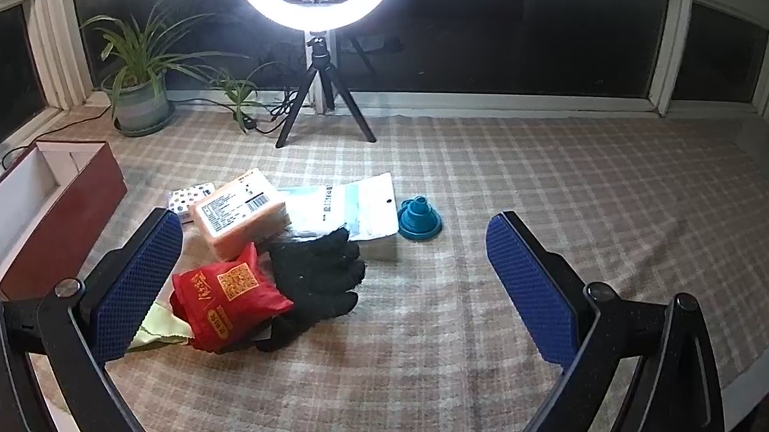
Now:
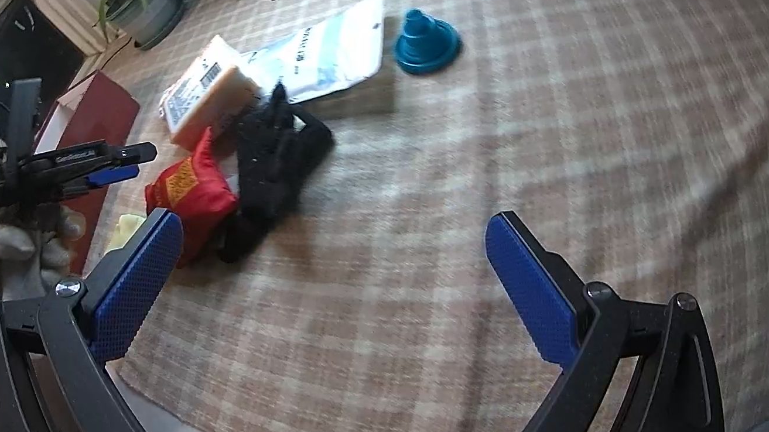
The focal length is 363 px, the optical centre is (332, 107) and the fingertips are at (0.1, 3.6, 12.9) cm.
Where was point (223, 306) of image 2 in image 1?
[261, 385]
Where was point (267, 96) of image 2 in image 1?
[296, 231]
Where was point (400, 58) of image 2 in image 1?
[402, 227]
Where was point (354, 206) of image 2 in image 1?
[375, 318]
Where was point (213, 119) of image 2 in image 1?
[254, 236]
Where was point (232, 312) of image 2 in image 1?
[272, 390]
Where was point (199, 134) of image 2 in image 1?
[242, 246]
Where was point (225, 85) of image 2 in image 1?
[270, 213]
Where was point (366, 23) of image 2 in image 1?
[380, 197]
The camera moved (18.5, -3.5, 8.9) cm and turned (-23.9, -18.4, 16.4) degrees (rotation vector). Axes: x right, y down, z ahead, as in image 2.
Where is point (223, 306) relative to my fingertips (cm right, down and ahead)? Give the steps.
Match in image 1: (261, 385)
Lens distortion: too large to triangulate
Estimated depth ≈ 26.3 cm
Right of the camera ≈ -9.2 cm
Down from the camera ≈ 16.7 cm
Offset = (right, down, depth) − fingertips = (-9.2, 16.7, 26.3) − (0.1, 3.6, 12.9) = (-9.3, 13.1, 13.4) cm
Is that point where the fingertips would close? no
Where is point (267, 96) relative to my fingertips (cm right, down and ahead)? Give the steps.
Match in image 1: (296, 231)
Lens distortion: small
Corrected for the turn = (296, 231) rotated by (23.9, 18.4, -16.4) degrees = (427, 65)
Parallax in x = 427 − 267 = 160 px
Pixels from centre = 427 − 332 = 95 px
Depth = (focal length × move right − pixels from centre × move ahead) ÷ parallax = (363 × 18.5 − 95 × 8.9) ÷ 160 = (6715.5 − 845.5) ÷ 160 = 5870 ÷ 160 = 36.7 cm
Right of the camera = (x − centre x) × depth ÷ focal length = (267 − 332) × 36.7 ÷ 363 = -6.6 cm
Down from the camera = (y − centre y) × depth ÷ focal length = (96 − 107) × 36.7 ÷ 363 = -1.1 cm
Offset = (right, down, depth) − fingertips = (-6.6, -1.1, 36.7) − (0.1, 3.6, 12.9) = (-6.7, -4.7, 23.8) cm
Is that point where the fingertips would close? no
